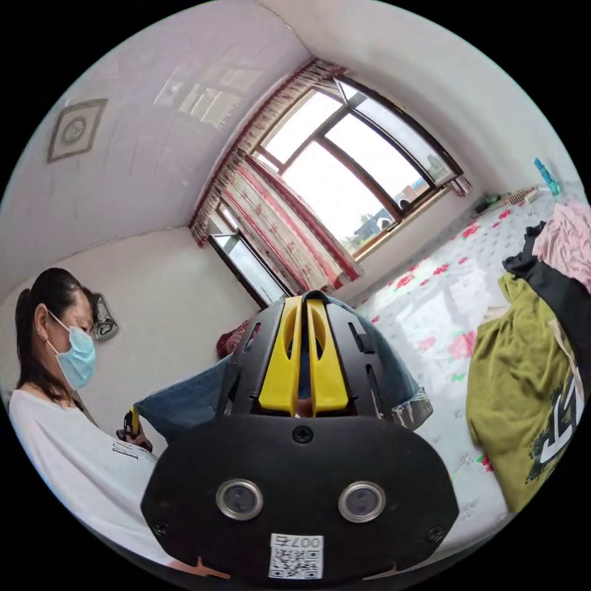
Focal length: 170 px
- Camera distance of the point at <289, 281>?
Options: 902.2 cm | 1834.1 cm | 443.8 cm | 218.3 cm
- 218.3 cm
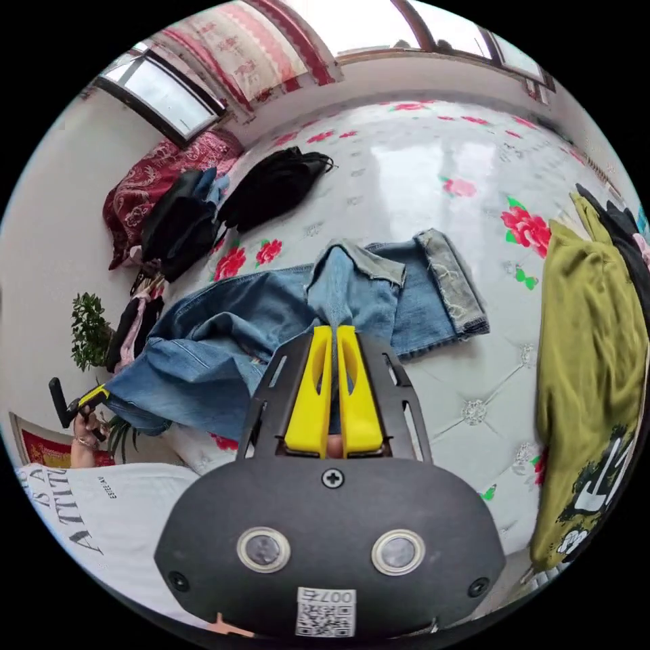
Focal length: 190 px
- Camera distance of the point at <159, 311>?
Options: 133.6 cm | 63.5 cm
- 63.5 cm
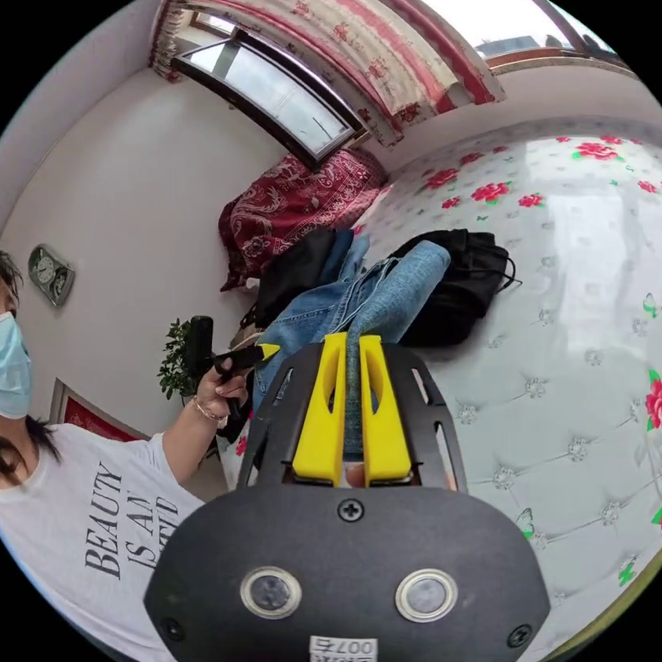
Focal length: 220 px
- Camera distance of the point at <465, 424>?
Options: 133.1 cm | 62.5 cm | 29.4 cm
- 29.4 cm
